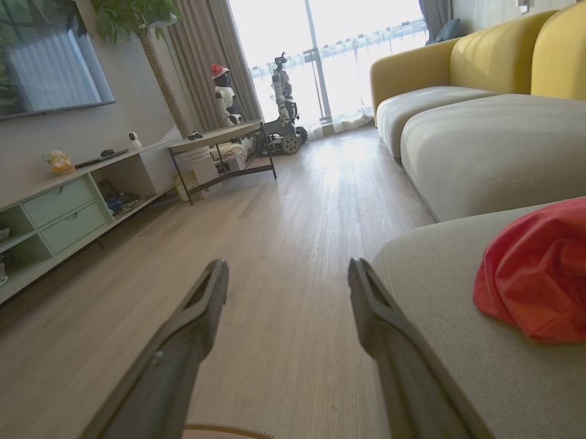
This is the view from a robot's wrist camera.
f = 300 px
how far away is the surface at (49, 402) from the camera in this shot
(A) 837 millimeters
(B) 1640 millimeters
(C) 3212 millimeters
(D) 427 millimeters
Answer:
A
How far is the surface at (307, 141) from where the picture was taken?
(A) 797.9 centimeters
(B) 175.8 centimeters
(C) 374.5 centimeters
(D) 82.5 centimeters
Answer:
C
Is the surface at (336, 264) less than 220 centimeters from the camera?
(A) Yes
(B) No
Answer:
A
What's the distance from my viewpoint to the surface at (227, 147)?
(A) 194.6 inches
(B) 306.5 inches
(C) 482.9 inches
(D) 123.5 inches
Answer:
D
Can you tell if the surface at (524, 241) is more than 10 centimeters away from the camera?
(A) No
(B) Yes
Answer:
B
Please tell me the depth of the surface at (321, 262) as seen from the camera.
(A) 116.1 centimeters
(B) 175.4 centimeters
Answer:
A
